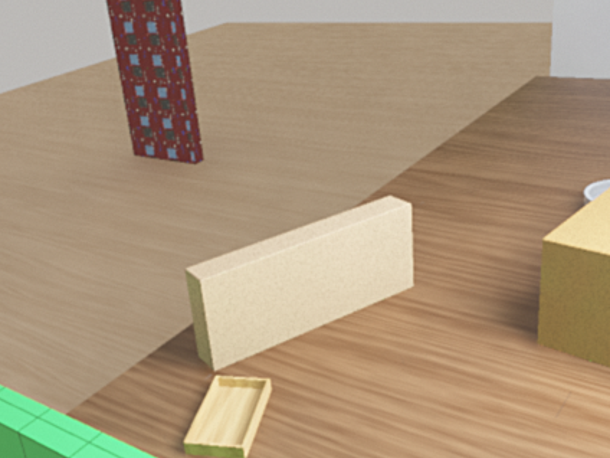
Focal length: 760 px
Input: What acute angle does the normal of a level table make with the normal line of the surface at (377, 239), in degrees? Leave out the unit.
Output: 90
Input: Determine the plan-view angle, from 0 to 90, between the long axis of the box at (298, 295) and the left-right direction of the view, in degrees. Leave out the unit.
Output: 35
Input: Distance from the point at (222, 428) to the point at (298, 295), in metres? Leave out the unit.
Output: 0.14
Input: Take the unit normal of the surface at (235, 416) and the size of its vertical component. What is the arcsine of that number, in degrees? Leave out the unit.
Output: 90
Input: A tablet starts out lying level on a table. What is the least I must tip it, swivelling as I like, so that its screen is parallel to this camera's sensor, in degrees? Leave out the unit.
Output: 66
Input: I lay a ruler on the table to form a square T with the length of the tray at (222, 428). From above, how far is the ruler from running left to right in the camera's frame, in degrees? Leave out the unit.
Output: 13
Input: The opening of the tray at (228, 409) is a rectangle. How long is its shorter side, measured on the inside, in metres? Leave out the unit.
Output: 0.04
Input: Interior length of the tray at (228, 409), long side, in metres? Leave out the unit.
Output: 0.07
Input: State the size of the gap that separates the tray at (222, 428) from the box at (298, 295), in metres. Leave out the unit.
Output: 0.02
